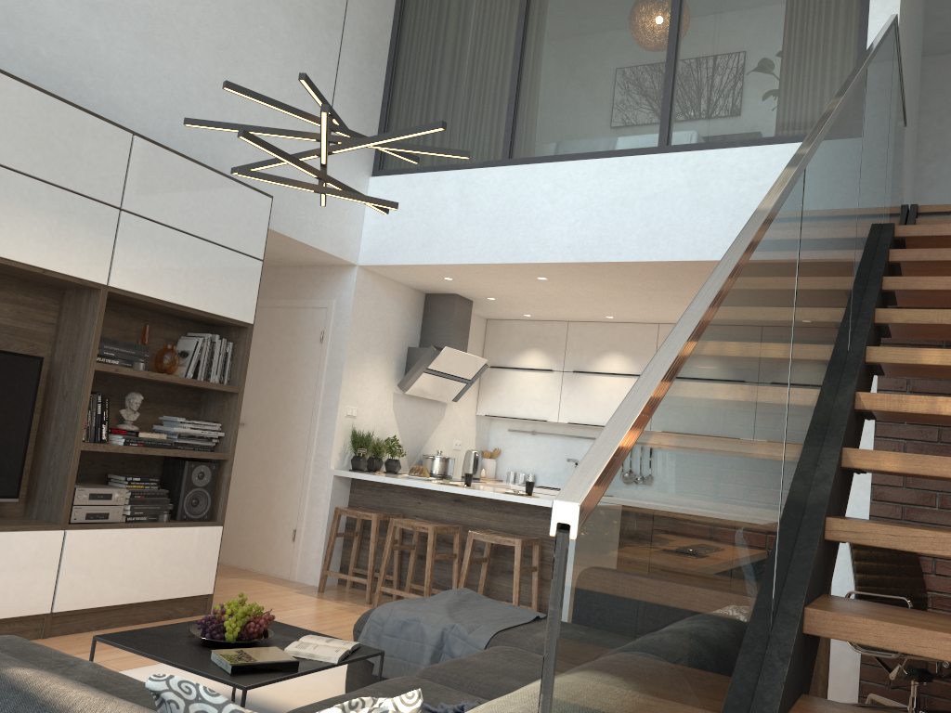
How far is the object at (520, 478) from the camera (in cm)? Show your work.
Opposite edges: (506, 477), (535, 480)
Actual size ≈ 28.0 cm
Size in pixels = √((535 - 506)² + (480 - 477)²) = 29 px
Focal length ≈ 820 px
Depth = focal length · actual size / size in pixels = 820 · 28.0 / 29 = 791.7 cm
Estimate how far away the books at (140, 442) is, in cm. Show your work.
Opposite edges: (108, 438), (173, 445)
Actual size ≈ 34.8 cm
Size in pixels = √((173 - 108)² + (445 - 438)²) = 65 px
Depth = focal length · actual size / size in pixels = 820 · 34.8 / 65 = 439.0 cm
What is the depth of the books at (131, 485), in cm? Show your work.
Opposite edges: (108, 483), (159, 487)
Actual size ≈ 27.9 cm
Size in pixels = √((159 - 108)² + (487 - 483)²) = 51 px
Depth = focal length · actual size / size in pixels = 820 · 27.9 / 51 = 448.6 cm
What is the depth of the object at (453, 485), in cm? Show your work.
Opposite edges: (432, 482), (474, 487)
Actual size ≈ 29.9 cm
Size in pixels = √((474 - 432)² + (487 - 482)²) = 42 px
Depth = focal length · actual size / size in pixels = 820 · 29.9 / 42 = 583.8 cm
